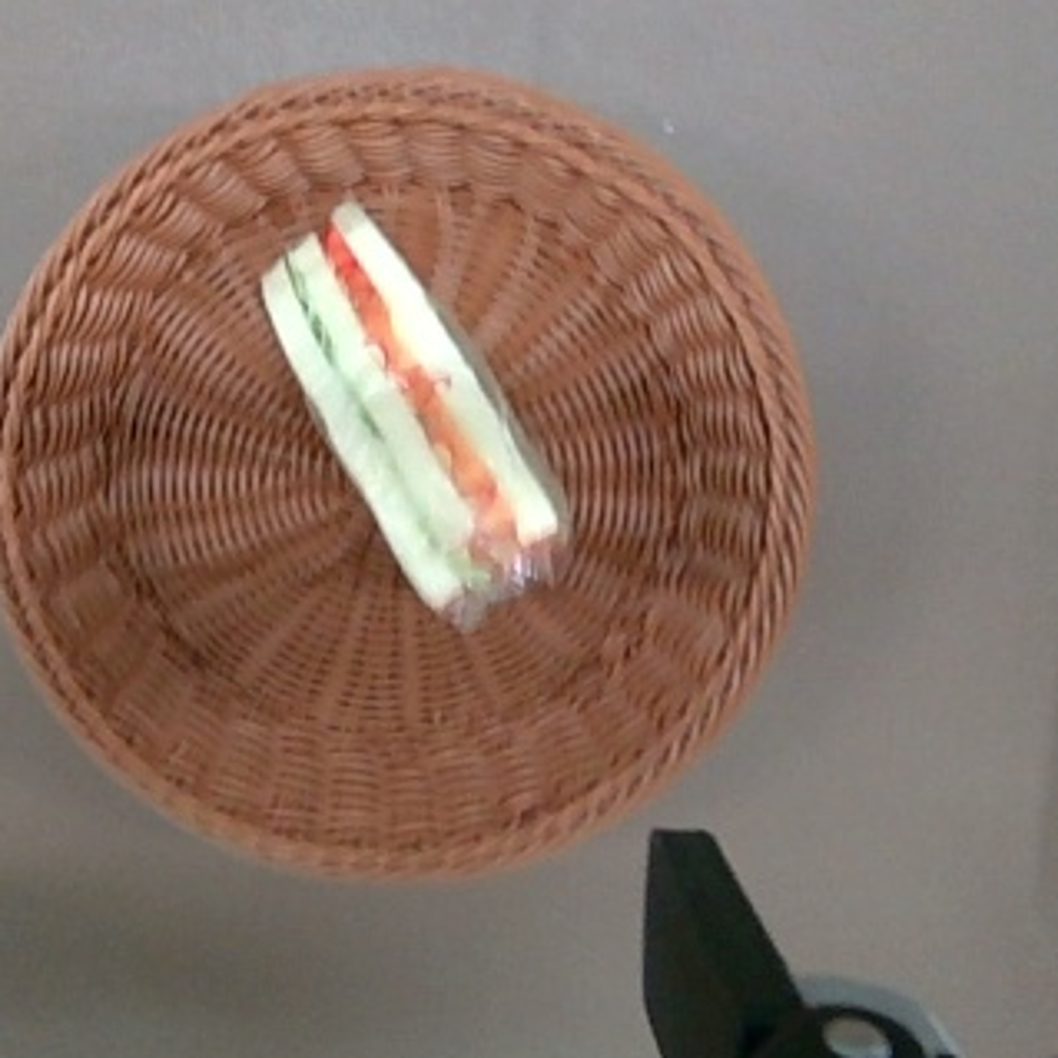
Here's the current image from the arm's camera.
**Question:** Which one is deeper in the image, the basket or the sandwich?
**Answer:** basket

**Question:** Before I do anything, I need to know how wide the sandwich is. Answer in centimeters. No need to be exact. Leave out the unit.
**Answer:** 5

